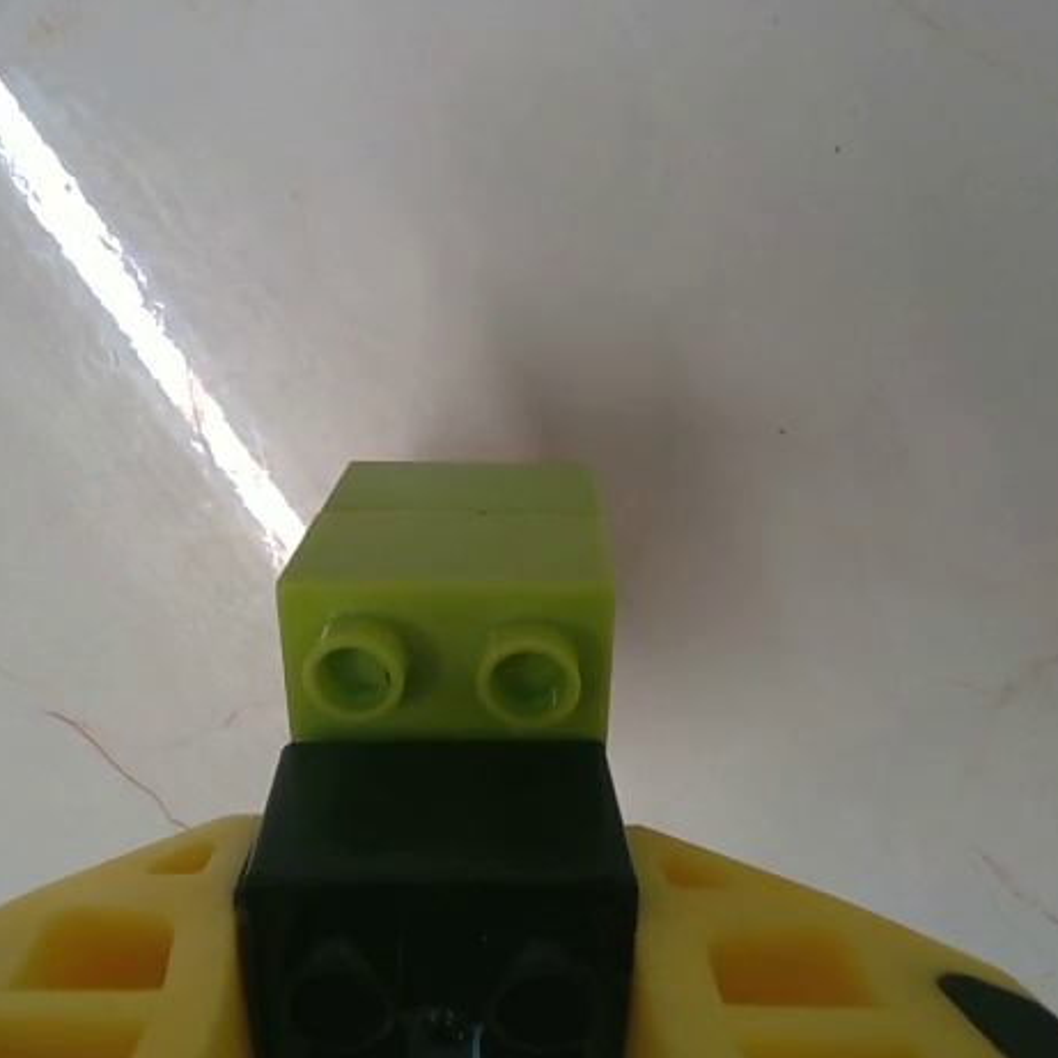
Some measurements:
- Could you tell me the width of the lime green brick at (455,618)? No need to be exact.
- Looks like 3 centimeters.
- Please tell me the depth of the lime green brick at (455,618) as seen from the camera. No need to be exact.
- Maybe 8 centimeters.
